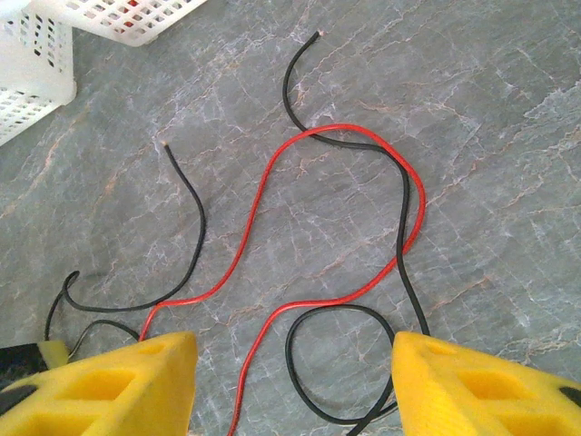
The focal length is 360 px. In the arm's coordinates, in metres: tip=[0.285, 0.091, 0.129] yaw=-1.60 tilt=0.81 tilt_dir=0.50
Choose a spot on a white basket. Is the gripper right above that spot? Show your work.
White basket: at (132, 23)
Spot straight below the gripper: (394, 321)
Offset right in the image ~ -0.192 m
Offset up in the image ~ 0.235 m
Image right, in the arm's axes = (cos(yaw), sin(yaw)) = (cos(-1.60), sin(-1.60)) = (-0.029, -1.000)
Image up, in the arm's axes = (-sin(yaw), cos(yaw)) = (1.000, -0.029)
Move = offset right * image right + offset up * image up = -0.192 * (-0.029, -1.000) + 0.235 * (1.000, -0.029) = (0.241, 0.185) m
Goal = tip + move = (0.285, 0.091) + (0.241, 0.185) = (0.526, 0.276) m
Length of the move = sqrt(0.241**2 + 0.185**2) = 0.304 m
Lined up (within 0.02 m)? 0.304 >= 0.02, so no
